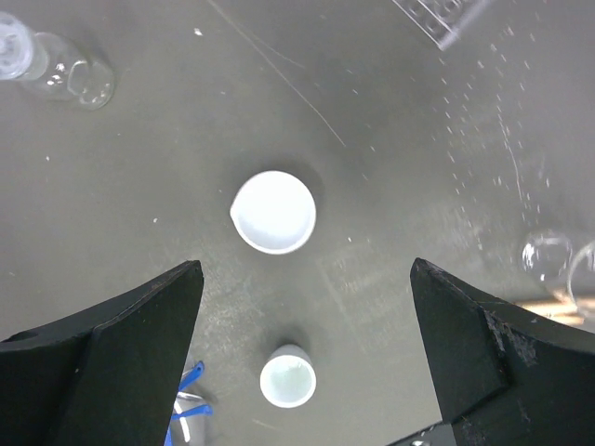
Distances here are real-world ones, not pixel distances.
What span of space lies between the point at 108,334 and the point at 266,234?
21.7 centimetres

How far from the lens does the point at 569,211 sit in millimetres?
302

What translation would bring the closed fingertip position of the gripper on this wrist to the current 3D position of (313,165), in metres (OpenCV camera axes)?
(0.009, -0.068, 0.156)

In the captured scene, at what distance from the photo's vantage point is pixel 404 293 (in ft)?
1.041

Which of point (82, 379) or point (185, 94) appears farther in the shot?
point (185, 94)

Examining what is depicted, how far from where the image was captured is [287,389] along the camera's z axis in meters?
0.300

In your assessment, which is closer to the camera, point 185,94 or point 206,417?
point 185,94

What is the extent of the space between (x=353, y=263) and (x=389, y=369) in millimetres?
104

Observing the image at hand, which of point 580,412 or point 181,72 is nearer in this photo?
point 580,412

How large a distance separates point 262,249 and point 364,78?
0.162 metres

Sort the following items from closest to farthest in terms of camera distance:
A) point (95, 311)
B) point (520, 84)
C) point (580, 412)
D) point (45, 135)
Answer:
1. point (580, 412)
2. point (95, 311)
3. point (520, 84)
4. point (45, 135)

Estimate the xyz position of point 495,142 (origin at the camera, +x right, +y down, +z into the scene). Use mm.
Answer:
(159, -67, 297)

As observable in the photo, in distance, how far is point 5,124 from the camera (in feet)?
1.017

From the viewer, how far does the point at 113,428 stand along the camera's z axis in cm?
8.4

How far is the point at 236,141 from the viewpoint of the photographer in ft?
1.000

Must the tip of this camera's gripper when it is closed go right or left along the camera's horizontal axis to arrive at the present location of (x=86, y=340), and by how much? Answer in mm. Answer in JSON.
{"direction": "left", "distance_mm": 45}

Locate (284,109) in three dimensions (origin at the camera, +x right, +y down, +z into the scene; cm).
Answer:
(-1.4, -9.4, 29.9)

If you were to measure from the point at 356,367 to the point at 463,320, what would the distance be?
0.829ft

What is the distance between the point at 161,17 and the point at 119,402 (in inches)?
11.98

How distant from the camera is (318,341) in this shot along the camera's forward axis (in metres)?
0.327

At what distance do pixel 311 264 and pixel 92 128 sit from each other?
221 millimetres

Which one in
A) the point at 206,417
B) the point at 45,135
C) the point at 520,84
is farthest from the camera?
the point at 206,417

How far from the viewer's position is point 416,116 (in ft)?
0.972

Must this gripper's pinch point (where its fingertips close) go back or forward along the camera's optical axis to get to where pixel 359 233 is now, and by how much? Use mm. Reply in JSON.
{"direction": "forward", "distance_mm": 162}

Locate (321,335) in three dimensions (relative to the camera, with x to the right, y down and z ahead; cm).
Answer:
(1.7, 10.1, 32.6)

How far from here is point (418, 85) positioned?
293 mm

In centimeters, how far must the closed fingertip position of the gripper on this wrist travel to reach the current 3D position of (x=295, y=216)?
14.7
